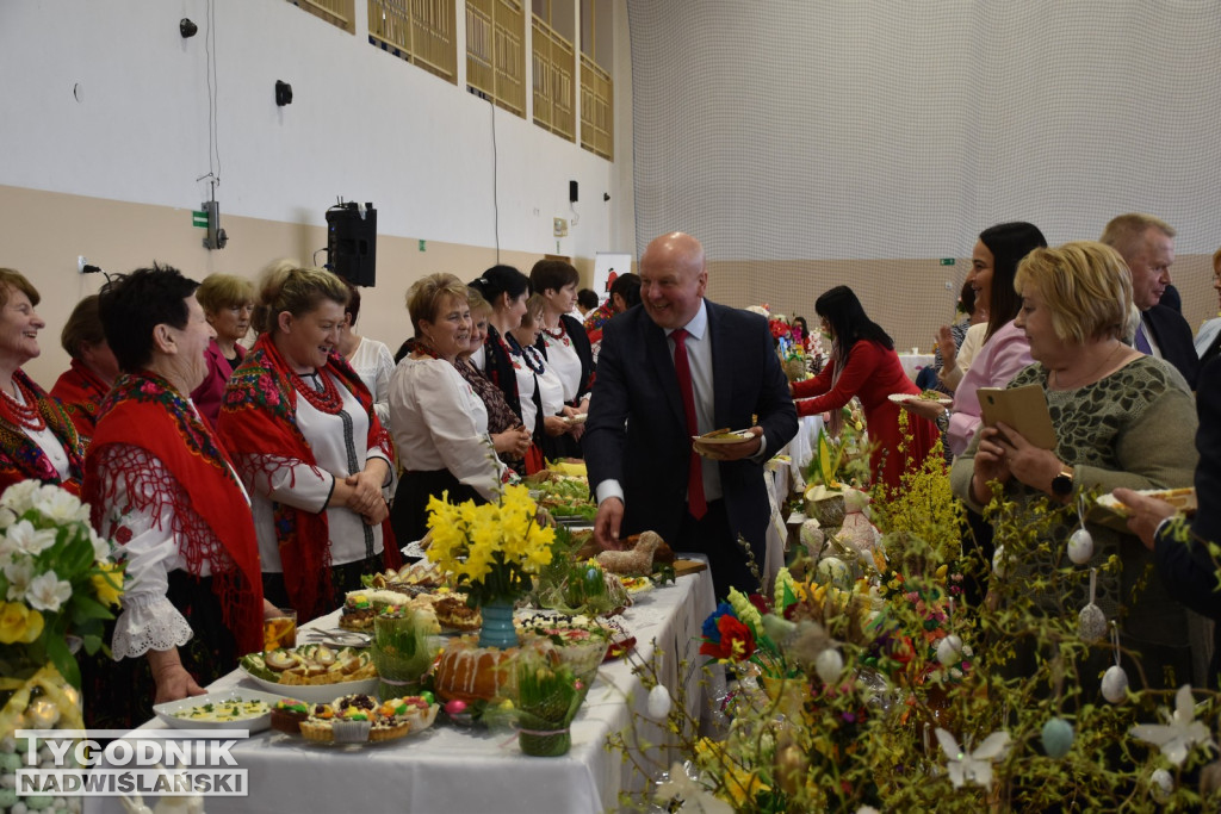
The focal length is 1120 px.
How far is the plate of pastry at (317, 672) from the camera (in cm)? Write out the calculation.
Opposite edges: (244, 670), (376, 671)
Real span ≈ 24.3 cm
Span in pixels = √((376 − 244)² + (671 − 670)²) = 132 px
Depth = focal length × real span / span in pixels = 1120 × 24.3 / 132 = 206.2 cm
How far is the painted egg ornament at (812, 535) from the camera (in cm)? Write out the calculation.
Opposite edges: (812, 518), (812, 557)
Real span ≈ 9.8 cm
Span in pixels = 557 − 518 = 39 px
Depth = focal length × real span / span in pixels = 1120 × 9.8 / 39 = 281.4 cm
